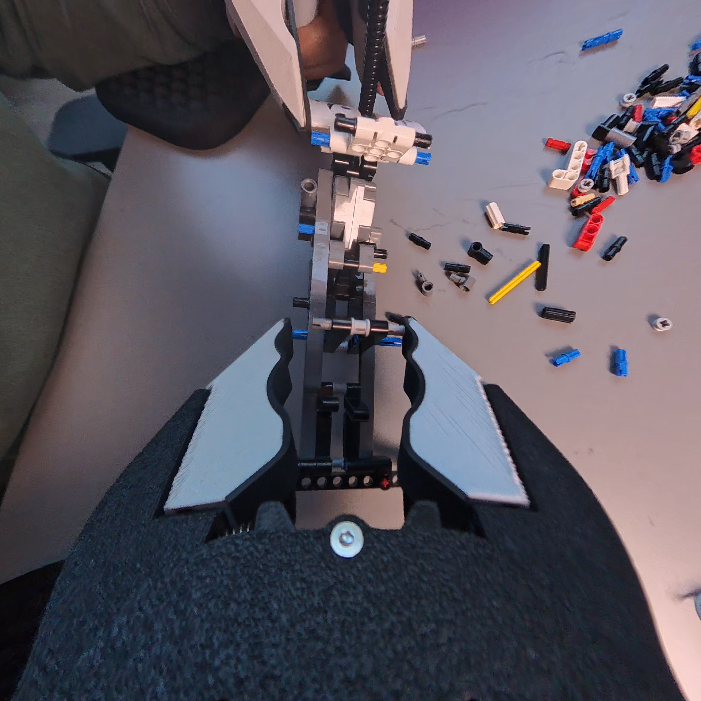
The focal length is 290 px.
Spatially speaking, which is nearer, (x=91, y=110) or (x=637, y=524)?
(x=637, y=524)

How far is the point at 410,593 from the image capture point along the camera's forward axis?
45mm

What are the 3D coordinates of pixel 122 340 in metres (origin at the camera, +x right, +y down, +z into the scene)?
(-0.180, -0.008, 0.232)

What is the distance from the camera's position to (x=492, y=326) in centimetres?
18.7

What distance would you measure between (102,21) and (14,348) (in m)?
0.271

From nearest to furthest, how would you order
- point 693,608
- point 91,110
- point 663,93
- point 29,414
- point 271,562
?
point 271,562
point 693,608
point 663,93
point 29,414
point 91,110

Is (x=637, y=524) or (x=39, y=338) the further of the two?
(x=39, y=338)

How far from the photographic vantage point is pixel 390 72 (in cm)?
12.2

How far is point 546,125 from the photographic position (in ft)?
0.688

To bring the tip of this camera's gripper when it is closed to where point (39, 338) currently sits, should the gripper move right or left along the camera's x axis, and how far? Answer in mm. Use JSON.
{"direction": "left", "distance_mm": 233}

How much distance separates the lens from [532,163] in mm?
205

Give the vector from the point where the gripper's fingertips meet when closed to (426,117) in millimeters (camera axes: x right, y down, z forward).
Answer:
(59, -166, 76)

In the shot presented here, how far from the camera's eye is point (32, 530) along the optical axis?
0.209 metres

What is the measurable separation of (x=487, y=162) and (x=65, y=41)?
1.219 feet

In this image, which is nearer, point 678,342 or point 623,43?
point 678,342

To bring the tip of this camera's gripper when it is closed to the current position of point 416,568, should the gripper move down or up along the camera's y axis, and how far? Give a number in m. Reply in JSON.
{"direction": "down", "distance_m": 0.050}

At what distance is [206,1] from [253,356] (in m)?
0.306

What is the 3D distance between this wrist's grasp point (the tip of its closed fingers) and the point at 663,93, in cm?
26.8

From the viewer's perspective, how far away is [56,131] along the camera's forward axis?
0.413m

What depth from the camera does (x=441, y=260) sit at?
202mm

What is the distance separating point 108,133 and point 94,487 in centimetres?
44.4

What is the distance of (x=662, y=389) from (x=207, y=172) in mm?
357

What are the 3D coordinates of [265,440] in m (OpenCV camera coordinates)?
(-0.021, 0.023, 0.074)

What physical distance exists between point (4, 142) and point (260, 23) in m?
0.233

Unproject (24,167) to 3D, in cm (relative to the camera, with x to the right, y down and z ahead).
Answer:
(-24.2, -13.6, 21.9)

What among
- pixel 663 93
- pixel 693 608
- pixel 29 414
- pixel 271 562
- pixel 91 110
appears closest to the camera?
pixel 271 562

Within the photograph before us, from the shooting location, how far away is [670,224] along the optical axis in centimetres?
18.1
